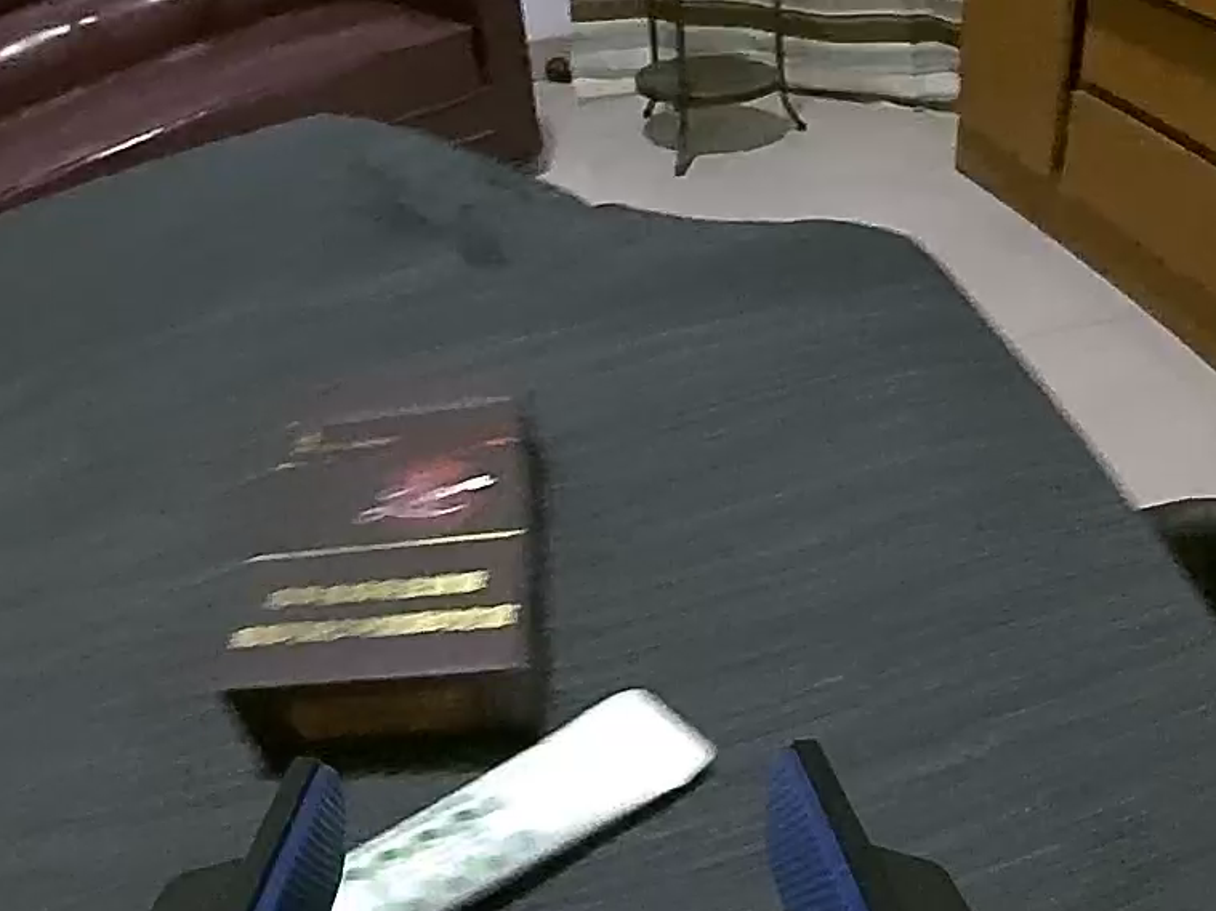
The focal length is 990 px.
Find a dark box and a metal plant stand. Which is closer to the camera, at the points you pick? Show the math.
Dark box: pixel (391, 575), depth ~ 17.9 cm
Metal plant stand: pixel (702, 76), depth ~ 176.4 cm
Compare the depths: 17.9 < 176.4
Answer: dark box
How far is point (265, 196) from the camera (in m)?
0.421
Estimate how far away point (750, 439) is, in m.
0.229
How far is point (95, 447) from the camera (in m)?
0.261
